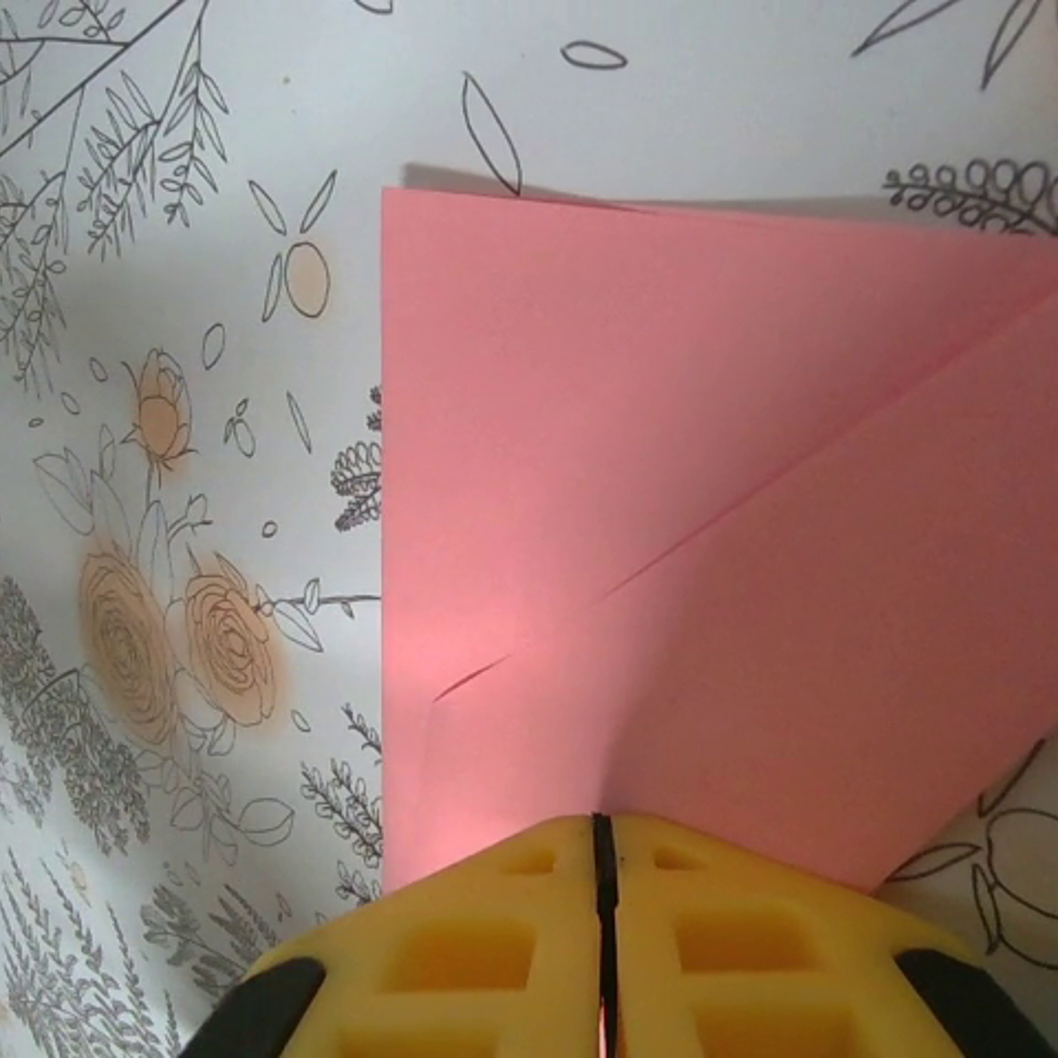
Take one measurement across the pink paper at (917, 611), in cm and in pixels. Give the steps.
True size ~ 2.8 cm
Opposite edges: (814, 455), (1013, 756)
Size in the image = sqrt((1013 - 814)**2 + (756 - 455)**2) = 361 px
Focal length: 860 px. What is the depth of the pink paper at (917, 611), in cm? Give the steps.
Distance from the camera = focal length * true size / size in the image = 860 * 2.8 / 361 = 6.7 cm
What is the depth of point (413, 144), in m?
0.090
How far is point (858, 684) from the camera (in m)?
0.071
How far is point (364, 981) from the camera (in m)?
0.061
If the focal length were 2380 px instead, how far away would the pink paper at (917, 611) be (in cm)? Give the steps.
Distance from the camera = focal length * true size / size in the image = 2380 * 2.8 / 361 = 18.5 cm
